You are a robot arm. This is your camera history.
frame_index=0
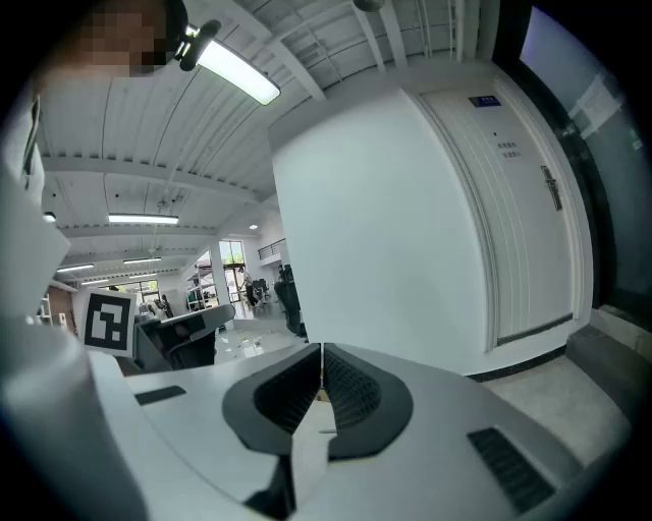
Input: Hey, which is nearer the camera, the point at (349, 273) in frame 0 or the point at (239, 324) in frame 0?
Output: The point at (349, 273) in frame 0.
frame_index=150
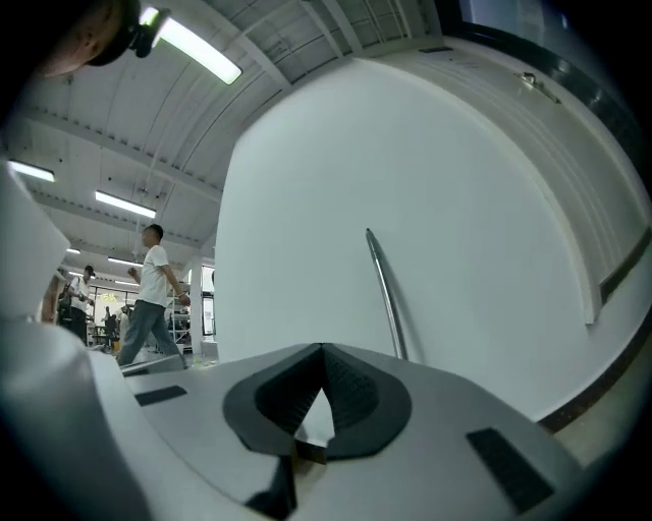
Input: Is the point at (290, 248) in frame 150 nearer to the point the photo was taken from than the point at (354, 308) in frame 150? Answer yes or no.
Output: No.
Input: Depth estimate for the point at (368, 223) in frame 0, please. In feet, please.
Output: 3.7 feet.
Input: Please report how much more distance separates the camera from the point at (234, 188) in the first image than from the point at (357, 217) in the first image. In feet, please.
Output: 4.3 feet.
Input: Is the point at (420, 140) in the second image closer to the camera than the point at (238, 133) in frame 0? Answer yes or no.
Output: Yes.
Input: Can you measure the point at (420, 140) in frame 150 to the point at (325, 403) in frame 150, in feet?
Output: 3.0 feet.
